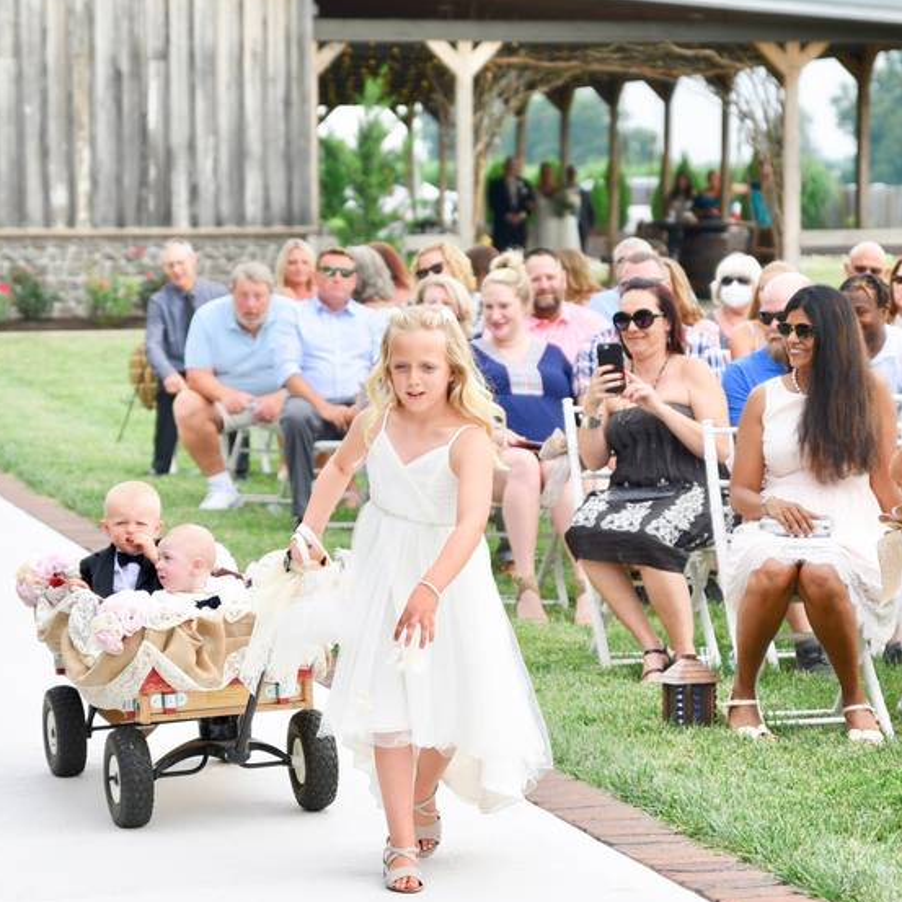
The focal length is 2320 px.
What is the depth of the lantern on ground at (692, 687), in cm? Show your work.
Endpoints: (688, 656), (688, 726)
Real size ≈ 21.8 cm
Size in the image = 726 - 656 = 70 px
Depth = focal length * real size / size in the image = 2320 * 21.8 / 70 = 722.5 cm
